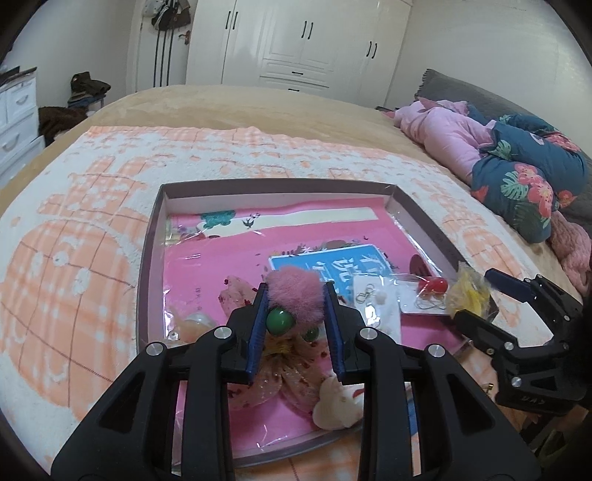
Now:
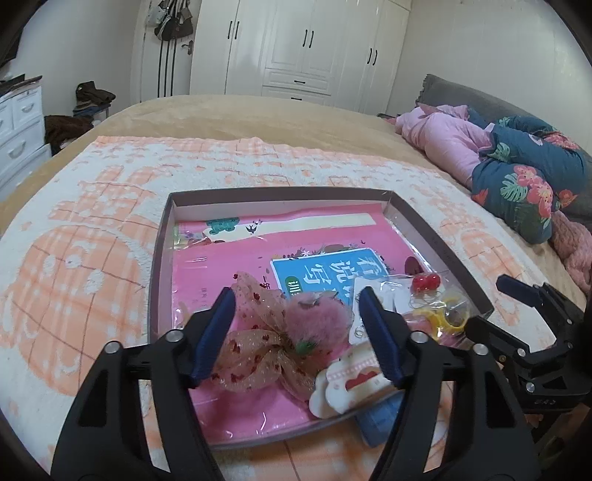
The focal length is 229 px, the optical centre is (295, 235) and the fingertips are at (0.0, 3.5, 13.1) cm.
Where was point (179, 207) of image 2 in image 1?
[172, 199]
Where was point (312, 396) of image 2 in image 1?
[315, 406]
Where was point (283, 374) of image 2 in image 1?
[285, 385]
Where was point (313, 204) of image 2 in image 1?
[313, 197]
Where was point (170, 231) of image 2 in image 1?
[161, 226]
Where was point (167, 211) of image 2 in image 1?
[158, 204]
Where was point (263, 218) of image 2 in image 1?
[261, 211]
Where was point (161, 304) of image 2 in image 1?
[151, 306]
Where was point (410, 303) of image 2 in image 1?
[416, 304]
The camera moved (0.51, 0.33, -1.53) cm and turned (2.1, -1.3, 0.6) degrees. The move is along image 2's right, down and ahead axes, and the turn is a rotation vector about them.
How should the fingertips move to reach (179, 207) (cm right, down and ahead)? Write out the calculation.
Same point in image 1: (172, 199)
Lens distortion: too large to triangulate
Estimated depth ≈ 22.3 cm
Right of the camera ≈ -12.5 cm
Down from the camera ≈ -3.1 cm
Offset = (right, down, depth) - fingertips = (-12.5, -3.1, 22.3) - (0.0, 3.5, 13.1) = (-12.5, -6.6, 9.2) cm
Is that point where the fingertips would close? no
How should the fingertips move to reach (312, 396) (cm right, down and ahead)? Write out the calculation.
Same point in image 1: (315, 406)
Lens distortion: too large to triangulate
Estimated depth ≈ 11.4 cm
Right of the camera ≈ 1.0 cm
Down from the camera ≈ 9.8 cm
Offset = (right, down, depth) - fingertips = (1.0, 9.8, 11.4) - (0.0, 3.5, 13.1) = (1.0, 6.3, -1.7) cm
Is that point where the fingertips would close? no
